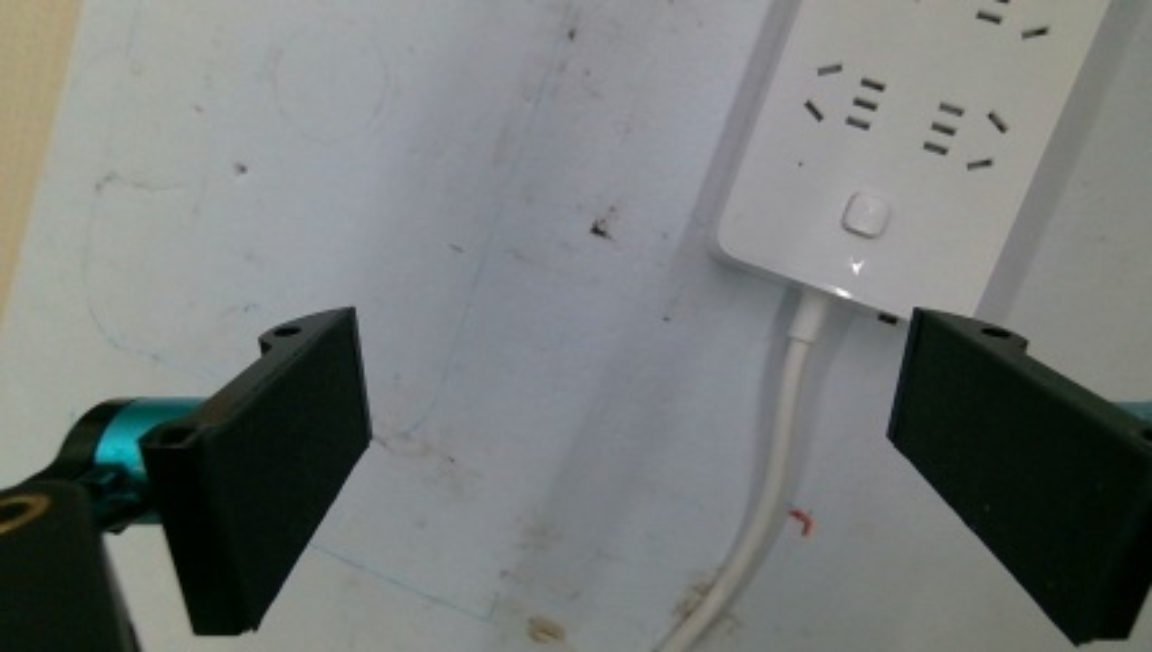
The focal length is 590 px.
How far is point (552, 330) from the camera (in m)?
0.234
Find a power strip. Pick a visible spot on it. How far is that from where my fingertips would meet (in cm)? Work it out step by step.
Where the fingertips would meet: pixel (626, 365), depth ≈ 11.4 cm
Power strip: pixel (922, 85), depth ≈ 18.5 cm
Ahead = object depth - fingertip depth = 18.5 - 11.4 = 7.1 cm
Right of the fingertips ≈ 10.0 cm
Down from the fingertips ≈ -8.4 cm
Straight-line distance = √(ahead² + right² + down²) = √(7.1² + 10.0² + (-8.4)²) = 14.9 cm
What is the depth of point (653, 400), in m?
0.230
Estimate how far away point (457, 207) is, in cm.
23.6
